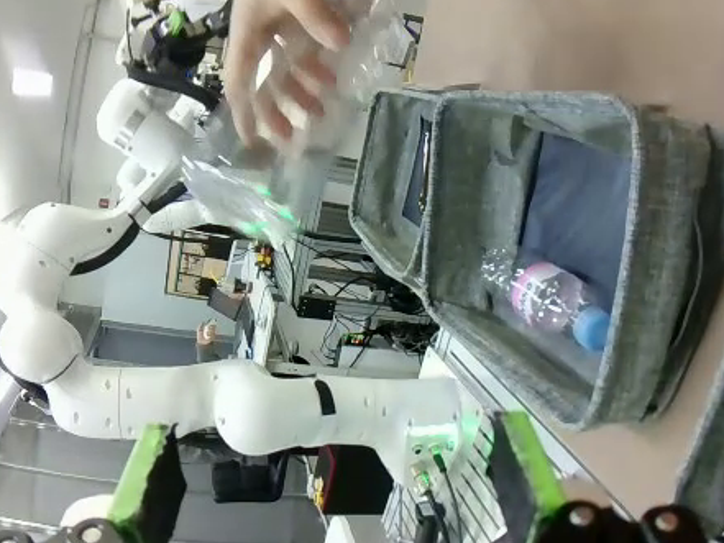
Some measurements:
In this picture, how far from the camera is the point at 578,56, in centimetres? The camera sees the point at 578,56 at a depth of 53 centimetres.
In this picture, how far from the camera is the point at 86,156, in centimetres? The point at 86,156 has a depth from the camera of 521 centimetres.
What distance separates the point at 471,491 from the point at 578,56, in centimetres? Measured point to point, the point at 471,491 and the point at 578,56 are 63 centimetres apart.
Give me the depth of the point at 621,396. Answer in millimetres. From where the picture was taken, the point at 621,396 is about 352 millimetres away.
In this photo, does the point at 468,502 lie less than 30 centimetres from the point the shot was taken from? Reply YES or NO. NO
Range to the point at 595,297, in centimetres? Seen from the camera, the point at 595,297 lies at a depth of 46 centimetres.
